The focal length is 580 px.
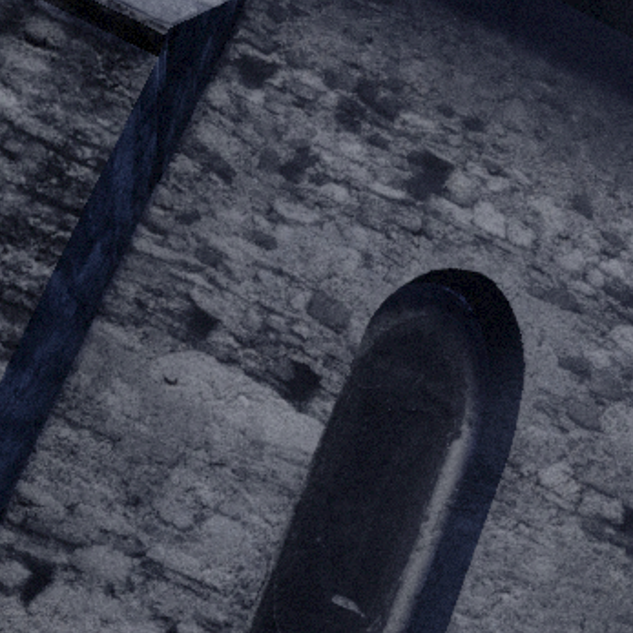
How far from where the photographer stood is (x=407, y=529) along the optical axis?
3.72 m

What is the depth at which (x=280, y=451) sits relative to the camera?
3197 mm

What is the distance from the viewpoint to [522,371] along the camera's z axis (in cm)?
370

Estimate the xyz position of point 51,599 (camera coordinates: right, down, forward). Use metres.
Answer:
(-1.37, 1.47, 2.72)

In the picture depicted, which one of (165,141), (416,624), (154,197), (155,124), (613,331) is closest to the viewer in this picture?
(155,124)

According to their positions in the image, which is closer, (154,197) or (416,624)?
(154,197)

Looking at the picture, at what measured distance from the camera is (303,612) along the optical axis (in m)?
3.45

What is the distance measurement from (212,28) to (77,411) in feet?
6.66

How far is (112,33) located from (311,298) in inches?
67.8

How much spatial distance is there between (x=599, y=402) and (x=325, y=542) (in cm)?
183

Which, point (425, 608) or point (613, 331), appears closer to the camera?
point (425, 608)

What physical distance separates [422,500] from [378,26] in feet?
9.58

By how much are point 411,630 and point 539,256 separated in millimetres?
2406

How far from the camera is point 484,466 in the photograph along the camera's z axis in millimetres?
3739

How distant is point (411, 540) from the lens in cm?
371

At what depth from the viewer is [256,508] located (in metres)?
3.10

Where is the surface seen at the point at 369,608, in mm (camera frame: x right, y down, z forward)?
(314, 1821, 3567)

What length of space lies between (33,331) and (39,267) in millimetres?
235

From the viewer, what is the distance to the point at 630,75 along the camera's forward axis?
167 inches

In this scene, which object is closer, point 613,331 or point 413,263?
point 413,263

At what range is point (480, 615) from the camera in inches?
132

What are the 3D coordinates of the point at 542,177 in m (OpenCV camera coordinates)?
(1.32, -0.81, 3.95)

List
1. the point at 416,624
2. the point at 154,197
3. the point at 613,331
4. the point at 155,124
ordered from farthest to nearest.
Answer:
the point at 613,331, the point at 416,624, the point at 154,197, the point at 155,124
